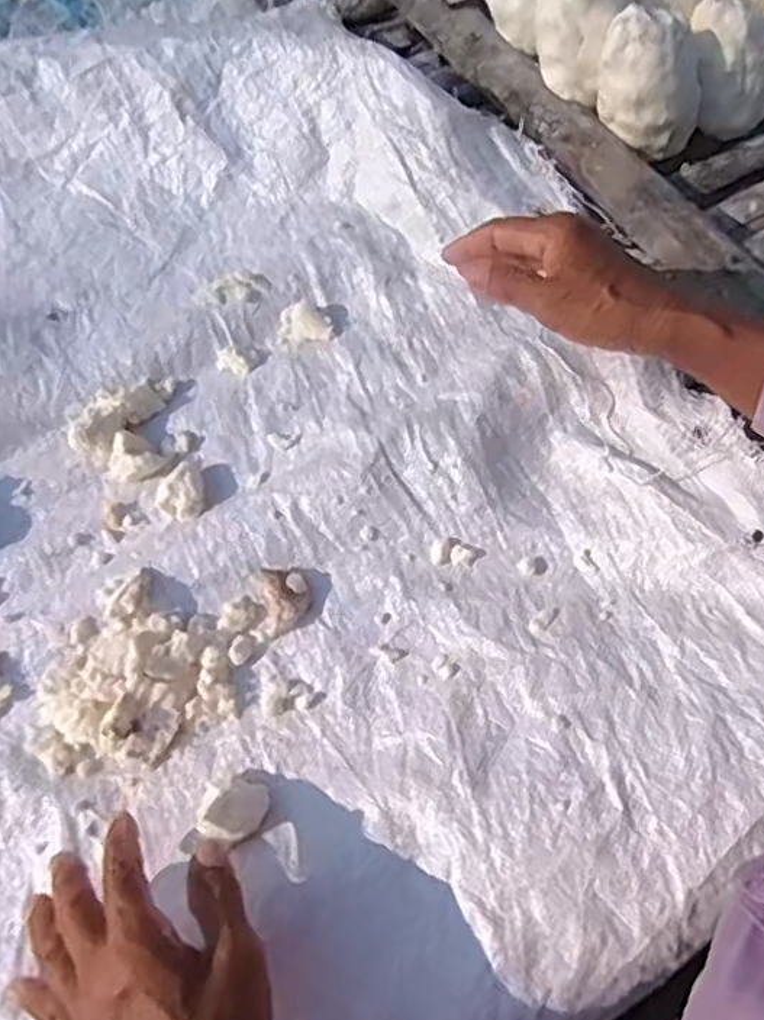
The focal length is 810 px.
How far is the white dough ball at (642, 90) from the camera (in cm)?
64.5
